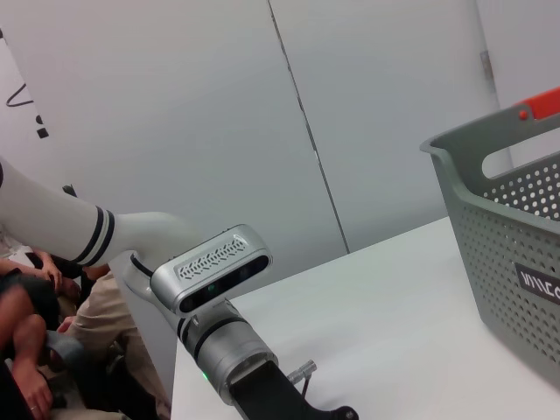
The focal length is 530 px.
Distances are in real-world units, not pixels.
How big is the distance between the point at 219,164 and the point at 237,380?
19.04 inches

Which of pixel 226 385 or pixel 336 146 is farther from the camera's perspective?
pixel 336 146

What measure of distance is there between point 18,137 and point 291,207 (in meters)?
1.718

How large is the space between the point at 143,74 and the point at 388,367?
0.572m

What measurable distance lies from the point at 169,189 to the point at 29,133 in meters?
1.588

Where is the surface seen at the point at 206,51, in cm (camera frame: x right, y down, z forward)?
(-12.1, -24.9, 82.3)

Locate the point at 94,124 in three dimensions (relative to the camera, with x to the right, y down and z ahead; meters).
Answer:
(-0.301, -0.138, 0.842)

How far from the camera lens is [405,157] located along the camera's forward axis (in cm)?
88.4

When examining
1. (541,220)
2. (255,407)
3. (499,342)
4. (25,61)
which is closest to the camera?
(541,220)

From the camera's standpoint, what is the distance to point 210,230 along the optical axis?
0.894 m

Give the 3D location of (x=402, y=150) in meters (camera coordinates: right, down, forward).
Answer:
(0.194, -0.103, 0.881)

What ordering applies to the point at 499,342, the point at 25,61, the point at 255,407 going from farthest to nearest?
the point at 25,61 > the point at 499,342 > the point at 255,407

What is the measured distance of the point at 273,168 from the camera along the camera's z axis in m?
0.877

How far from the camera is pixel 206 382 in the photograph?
0.618m

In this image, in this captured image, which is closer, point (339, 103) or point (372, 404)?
point (372, 404)

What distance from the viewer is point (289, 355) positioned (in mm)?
611

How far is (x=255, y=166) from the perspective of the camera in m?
0.874

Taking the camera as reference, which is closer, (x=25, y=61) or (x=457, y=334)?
(x=457, y=334)

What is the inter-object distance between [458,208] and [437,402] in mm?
170

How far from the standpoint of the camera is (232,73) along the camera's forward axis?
0.834m

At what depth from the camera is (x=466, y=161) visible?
1.765 ft

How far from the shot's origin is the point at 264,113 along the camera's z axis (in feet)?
2.799

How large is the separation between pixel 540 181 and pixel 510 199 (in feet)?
0.122
